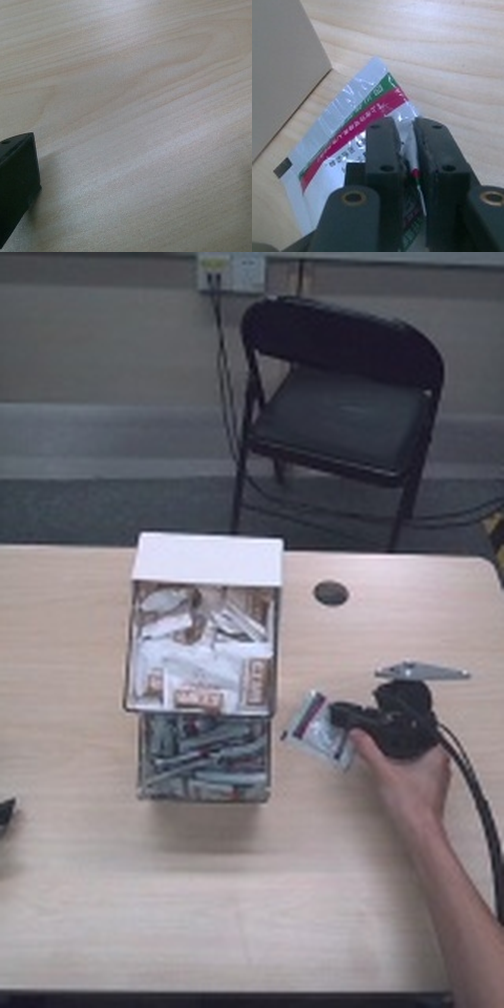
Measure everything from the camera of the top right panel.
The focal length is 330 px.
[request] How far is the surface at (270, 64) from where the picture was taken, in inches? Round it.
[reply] 6 in
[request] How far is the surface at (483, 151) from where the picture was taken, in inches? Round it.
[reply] 5 in
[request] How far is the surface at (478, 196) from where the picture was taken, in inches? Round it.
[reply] 3 in
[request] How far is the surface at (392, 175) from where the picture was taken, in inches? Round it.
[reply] 3 in
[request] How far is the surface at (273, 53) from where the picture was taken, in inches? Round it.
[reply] 6 in
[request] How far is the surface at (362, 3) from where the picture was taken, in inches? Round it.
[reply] 8 in
